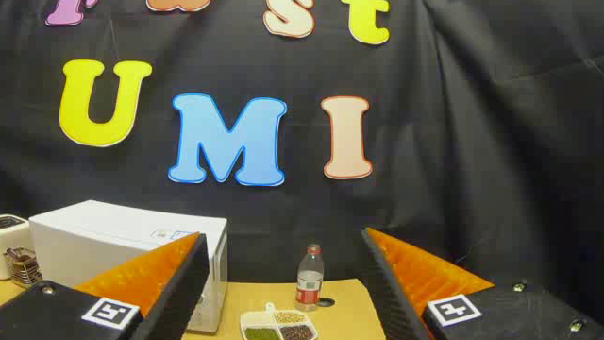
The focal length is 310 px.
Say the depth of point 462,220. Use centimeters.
The range from the camera to point 462,220 is 85.7 cm.

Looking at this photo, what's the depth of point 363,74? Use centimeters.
The distance between the camera and point 363,74 comes out to 97.5 cm.

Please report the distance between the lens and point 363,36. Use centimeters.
The range from the camera to point 363,36 is 97.5 cm.

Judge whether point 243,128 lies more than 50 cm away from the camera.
Yes.

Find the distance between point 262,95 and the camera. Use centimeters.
In camera coordinates, point 262,95 has a depth of 90.5 cm.

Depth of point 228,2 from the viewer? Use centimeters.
The camera sees point 228,2 at a depth of 86.7 cm.

